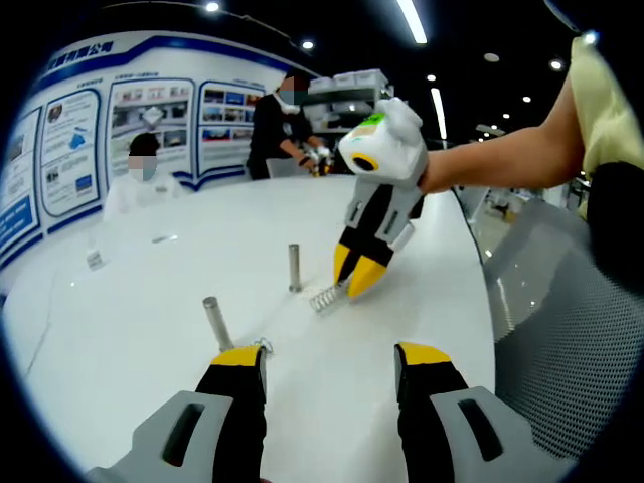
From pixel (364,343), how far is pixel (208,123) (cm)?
251.3 cm
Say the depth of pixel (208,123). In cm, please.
177.7 cm
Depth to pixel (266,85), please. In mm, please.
2156 mm
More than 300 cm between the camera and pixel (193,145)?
no
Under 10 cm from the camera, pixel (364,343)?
no
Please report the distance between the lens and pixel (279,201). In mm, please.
697 mm
